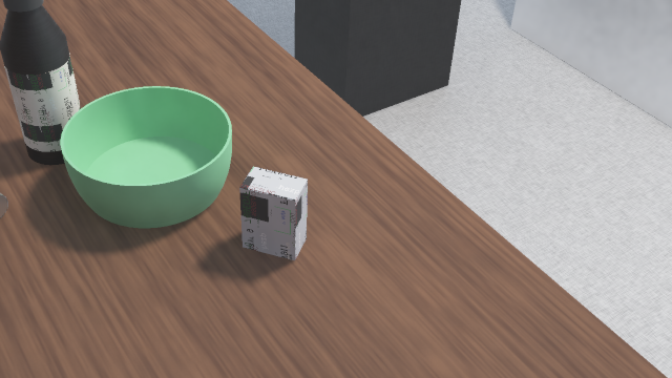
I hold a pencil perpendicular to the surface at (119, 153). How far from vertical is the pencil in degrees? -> 0 deg
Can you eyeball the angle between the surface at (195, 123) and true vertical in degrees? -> 11 deg
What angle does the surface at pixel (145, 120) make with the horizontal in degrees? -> 77 deg
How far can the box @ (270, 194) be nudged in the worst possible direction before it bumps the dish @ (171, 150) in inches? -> 1.5 inches
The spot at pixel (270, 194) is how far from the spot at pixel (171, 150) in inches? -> 6.7 inches
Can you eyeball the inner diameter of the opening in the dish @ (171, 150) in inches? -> 5.3 inches
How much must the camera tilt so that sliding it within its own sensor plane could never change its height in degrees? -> 50 deg
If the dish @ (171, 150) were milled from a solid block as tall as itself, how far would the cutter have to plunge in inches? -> 1.9 inches
